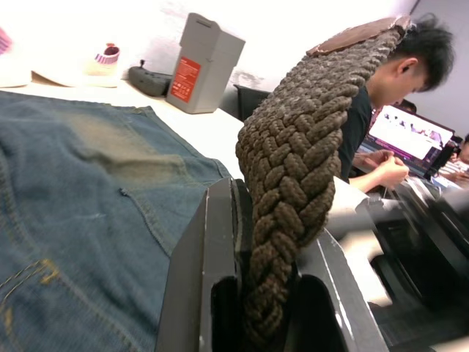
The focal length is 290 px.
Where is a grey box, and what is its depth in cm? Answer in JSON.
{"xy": [206, 61], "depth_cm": 58.4}
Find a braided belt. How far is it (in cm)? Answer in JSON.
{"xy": [292, 168], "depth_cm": 6.1}
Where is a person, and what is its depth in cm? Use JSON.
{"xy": [388, 81], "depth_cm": 92.1}
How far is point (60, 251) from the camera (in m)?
0.192
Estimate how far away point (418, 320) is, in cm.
11.7
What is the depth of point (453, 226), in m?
0.118
